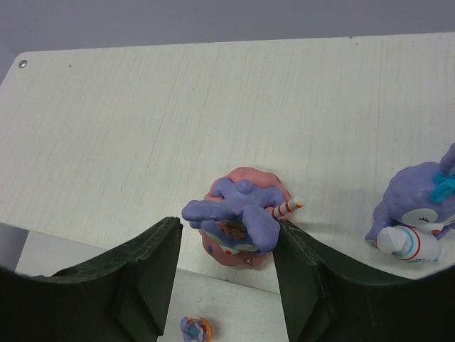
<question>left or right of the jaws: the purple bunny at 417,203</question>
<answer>right</answer>
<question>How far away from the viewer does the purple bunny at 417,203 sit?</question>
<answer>120mm</answer>
